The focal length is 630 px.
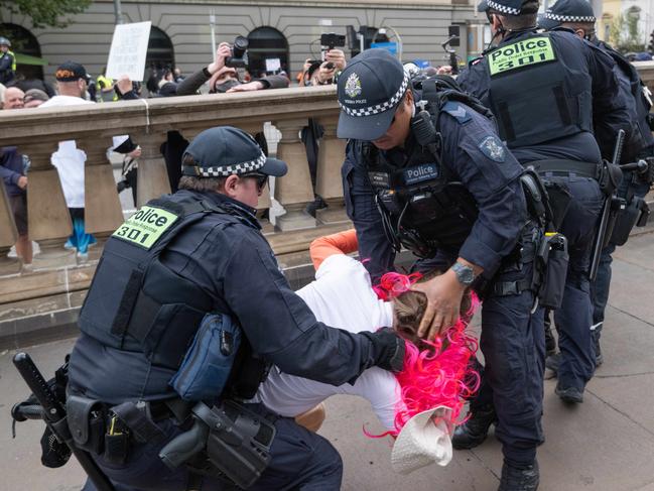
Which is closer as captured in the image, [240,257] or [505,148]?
[240,257]

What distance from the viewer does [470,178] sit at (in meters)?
2.29

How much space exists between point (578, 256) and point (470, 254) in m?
1.11

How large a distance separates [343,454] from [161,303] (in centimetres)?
150

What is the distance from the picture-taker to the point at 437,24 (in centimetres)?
3434

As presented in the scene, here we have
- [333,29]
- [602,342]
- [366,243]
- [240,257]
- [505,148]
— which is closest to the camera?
[240,257]

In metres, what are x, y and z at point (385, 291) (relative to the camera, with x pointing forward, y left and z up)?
(2.44, -0.23, -0.18)

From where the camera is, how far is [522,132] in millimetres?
2979

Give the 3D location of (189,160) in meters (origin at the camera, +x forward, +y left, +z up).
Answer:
(2.13, 0.47, 0.29)

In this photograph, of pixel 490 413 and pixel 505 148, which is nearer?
pixel 505 148

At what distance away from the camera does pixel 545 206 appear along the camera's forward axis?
2.58 m

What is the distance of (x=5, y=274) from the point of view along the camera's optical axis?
407 cm

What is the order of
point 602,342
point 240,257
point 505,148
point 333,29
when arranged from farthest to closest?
point 333,29 > point 602,342 > point 505,148 > point 240,257

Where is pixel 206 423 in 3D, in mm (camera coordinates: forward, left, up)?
(1897, 366, -540)

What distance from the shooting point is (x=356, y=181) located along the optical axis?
2697mm

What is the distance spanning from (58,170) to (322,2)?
2878 cm

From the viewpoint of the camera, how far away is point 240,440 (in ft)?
6.35

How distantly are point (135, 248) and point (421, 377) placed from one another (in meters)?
1.03

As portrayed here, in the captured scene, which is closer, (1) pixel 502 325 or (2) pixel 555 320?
(1) pixel 502 325

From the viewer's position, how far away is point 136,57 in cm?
525

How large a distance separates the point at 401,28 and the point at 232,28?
31.5 ft

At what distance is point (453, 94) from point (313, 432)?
1424mm

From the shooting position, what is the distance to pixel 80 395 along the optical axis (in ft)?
6.53
